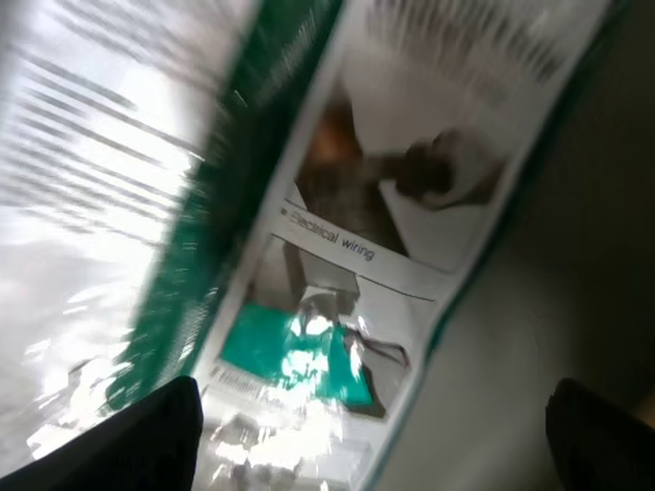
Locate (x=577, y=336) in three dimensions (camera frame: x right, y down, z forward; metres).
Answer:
(0.075, 0.027, 0.125)

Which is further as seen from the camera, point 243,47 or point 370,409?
point 370,409

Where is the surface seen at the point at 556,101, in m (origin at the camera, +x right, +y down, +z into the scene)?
(0.061, -0.039, 0.113)

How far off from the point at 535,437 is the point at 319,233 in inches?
3.68

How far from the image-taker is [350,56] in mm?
112

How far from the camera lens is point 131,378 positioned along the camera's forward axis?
0.438 ft

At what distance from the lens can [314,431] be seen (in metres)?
0.135

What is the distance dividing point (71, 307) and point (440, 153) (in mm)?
110

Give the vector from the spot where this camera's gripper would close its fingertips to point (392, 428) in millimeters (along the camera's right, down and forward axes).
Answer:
(11, 23, 40)

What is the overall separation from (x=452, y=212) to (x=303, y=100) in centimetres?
5.0

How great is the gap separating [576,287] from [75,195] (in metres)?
0.141

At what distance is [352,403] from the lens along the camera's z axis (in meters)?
0.133

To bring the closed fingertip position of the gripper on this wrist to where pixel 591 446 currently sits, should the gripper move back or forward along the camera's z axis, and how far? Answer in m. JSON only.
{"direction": "back", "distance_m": 0.020}

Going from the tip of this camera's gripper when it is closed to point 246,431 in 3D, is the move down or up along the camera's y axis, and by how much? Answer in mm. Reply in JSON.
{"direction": "down", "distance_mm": 22}

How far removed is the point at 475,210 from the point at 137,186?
0.091m

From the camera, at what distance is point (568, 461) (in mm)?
83

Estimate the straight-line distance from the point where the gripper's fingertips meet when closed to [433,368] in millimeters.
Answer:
42

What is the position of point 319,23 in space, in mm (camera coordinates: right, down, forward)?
(-2, -55, 111)

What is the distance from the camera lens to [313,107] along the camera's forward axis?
0.379ft

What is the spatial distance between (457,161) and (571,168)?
0.105ft

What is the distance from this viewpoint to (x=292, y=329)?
12.9 cm

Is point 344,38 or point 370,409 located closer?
point 344,38

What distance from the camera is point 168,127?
11.8cm

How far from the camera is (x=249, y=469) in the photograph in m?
0.139
